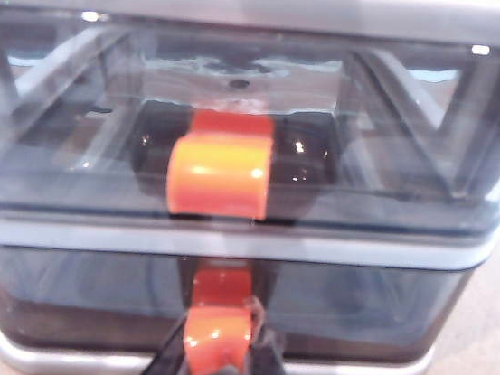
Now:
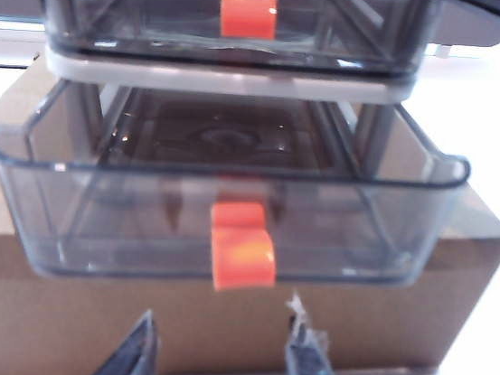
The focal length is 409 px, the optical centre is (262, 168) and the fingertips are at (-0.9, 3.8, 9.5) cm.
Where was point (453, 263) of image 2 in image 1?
out of view
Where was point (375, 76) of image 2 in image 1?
[431, 234]
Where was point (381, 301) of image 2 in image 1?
out of view
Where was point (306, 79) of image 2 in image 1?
[321, 234]
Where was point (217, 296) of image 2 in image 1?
out of view
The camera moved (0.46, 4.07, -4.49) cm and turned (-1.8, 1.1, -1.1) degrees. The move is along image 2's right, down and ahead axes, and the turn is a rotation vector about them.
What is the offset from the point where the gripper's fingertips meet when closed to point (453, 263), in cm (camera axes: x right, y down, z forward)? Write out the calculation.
Same point in image 1: out of view, so can't triangulate
Estimated depth ≈ 18.0 cm
Right of the camera = (x - centre x) · depth / focal length = (453 - 262) · 18.0 / 409 = 8.4 cm
Down from the camera = (y - centre y) · depth / focal length = (263 - 168) · 18.0 / 409 = 4.2 cm
From the fingertips = (right, down, depth) - fingertips = (8.4, 4.2, 18.0) - (-0.9, 3.8, 9.5) = (9.3, 0.4, 8.5) cm
Between the fingers? no
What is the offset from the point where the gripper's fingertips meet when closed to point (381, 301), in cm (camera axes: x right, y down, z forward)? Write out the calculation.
Same point in image 1: out of view, so can't triangulate
Estimated depth ≈ 18.9 cm
Right of the camera = (x - centre x) · depth / focal length = (381 - 262) · 18.9 / 409 = 5.5 cm
Down from the camera = (y - centre y) · depth / focal length = (301 - 168) · 18.9 / 409 = 6.1 cm
From the fingertips = (right, down, depth) - fingertips = (5.5, 6.1, 18.9) - (-0.9, 3.8, 9.5) = (6.4, 2.3, 9.4) cm
Between the fingers? no
